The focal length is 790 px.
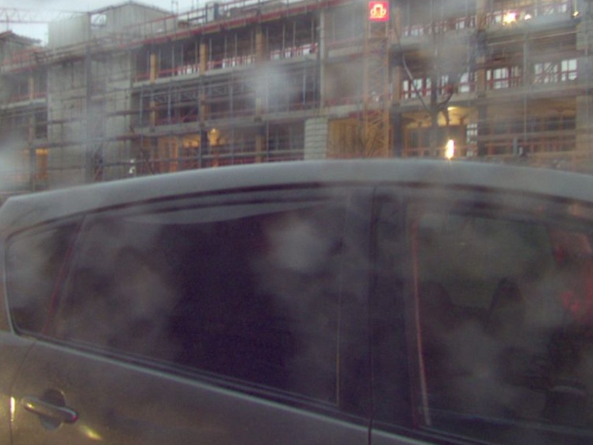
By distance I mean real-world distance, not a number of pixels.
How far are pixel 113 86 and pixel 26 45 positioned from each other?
17.3 m

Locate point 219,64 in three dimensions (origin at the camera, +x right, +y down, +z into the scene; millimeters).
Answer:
(-5811, -11516, 58972)

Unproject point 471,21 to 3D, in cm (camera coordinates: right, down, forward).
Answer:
(217, -249, 1038)

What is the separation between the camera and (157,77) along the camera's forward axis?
2473 inches

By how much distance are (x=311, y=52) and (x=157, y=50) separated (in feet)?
48.2

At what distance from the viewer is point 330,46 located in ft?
176

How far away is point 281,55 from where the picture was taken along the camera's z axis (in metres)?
55.9

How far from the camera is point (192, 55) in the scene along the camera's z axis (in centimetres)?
6639

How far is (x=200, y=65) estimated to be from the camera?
60.0 meters

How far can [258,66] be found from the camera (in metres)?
56.8

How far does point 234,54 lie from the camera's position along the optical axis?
58.2 m

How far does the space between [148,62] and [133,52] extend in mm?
2405

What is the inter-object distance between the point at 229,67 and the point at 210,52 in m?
4.75

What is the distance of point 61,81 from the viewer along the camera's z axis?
69.5 m

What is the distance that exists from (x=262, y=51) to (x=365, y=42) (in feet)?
36.7

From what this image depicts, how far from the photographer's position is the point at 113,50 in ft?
208

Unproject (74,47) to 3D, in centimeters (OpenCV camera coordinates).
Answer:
(-1979, -1523, 6838)
